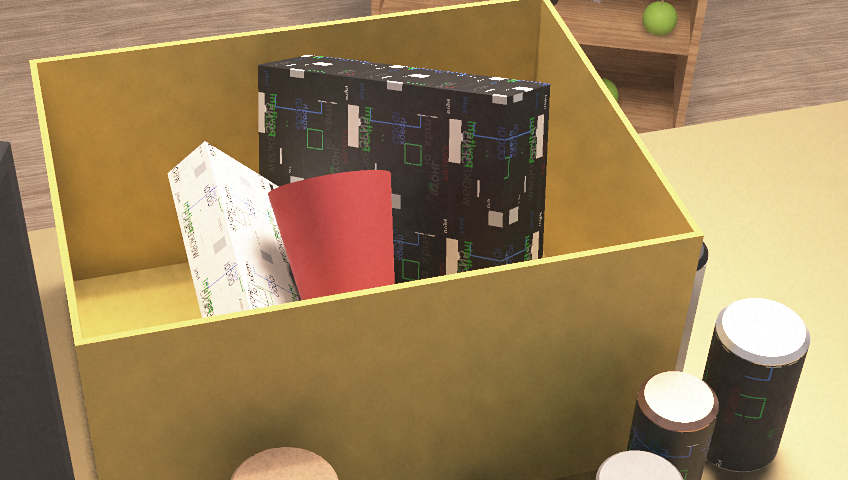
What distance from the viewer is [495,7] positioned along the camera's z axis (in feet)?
3.74

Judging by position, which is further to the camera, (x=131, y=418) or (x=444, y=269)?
(x=444, y=269)

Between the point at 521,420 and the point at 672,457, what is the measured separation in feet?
0.37

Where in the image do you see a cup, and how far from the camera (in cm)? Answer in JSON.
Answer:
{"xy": [337, 231], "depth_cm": 92.4}

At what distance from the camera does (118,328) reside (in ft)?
3.80

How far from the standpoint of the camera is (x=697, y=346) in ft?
3.84

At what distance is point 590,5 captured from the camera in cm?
271.9

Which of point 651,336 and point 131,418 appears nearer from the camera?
point 131,418

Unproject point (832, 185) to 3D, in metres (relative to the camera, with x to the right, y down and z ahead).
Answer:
(0.375, -0.050, 1.334)

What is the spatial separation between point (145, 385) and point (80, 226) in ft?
1.04

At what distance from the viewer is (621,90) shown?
2.87 metres

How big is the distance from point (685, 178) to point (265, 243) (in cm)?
49.8

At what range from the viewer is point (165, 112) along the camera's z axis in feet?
3.66

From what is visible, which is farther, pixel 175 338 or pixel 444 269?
pixel 444 269

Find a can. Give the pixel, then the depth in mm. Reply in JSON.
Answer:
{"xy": [753, 380], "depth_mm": 1006}

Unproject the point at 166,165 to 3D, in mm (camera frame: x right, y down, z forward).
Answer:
(-204, -59, 1149)

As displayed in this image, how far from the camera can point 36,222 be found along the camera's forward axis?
2.54m

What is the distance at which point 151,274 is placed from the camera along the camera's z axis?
120.8 centimetres

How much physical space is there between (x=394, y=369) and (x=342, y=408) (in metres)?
0.04
